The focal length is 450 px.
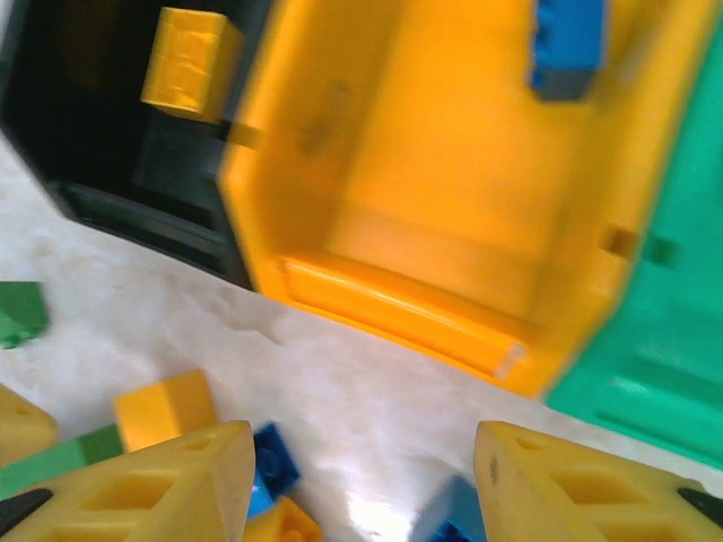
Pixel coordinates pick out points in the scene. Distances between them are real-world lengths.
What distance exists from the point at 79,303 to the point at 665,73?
11.63 inches

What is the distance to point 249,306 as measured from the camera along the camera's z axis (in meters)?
0.23

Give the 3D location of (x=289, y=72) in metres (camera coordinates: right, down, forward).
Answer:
(-0.024, -0.068, 0.148)

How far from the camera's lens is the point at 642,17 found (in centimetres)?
15.0

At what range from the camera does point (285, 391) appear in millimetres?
225

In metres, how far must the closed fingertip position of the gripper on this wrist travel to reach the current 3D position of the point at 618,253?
0.08

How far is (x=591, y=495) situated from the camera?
7.2 cm

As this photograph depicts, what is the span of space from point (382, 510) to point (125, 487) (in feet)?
0.55

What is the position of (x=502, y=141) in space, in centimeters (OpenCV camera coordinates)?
(6.2, -5.9, 19.6)

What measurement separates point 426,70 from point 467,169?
5.1 centimetres

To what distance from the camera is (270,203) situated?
0.545 feet

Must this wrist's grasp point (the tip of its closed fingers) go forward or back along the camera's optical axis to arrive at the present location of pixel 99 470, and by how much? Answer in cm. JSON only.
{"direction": "back", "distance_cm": 2.4}

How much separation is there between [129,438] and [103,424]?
58 mm

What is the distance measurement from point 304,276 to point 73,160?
13.8cm

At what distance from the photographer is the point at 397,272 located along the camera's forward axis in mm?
207

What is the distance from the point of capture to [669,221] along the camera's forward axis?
0.362 feet

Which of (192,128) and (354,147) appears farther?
(192,128)

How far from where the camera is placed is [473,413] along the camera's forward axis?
0.20 m

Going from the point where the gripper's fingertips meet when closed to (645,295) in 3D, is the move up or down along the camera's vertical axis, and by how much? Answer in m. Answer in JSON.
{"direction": "up", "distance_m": 0.030}

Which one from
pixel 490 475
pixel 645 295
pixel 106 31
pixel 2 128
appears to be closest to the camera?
pixel 490 475

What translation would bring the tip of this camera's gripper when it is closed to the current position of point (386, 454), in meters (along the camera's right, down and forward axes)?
(0.011, 0.049, 0.117)

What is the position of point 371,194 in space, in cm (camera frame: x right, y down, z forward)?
(0.4, -3.8, 21.1)

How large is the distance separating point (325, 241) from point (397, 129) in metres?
0.06

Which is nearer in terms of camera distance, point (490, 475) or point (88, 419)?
point (490, 475)

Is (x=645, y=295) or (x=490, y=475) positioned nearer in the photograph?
(x=490, y=475)

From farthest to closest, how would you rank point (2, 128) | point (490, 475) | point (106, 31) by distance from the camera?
1. point (106, 31)
2. point (2, 128)
3. point (490, 475)

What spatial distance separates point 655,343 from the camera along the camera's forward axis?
17.7 centimetres
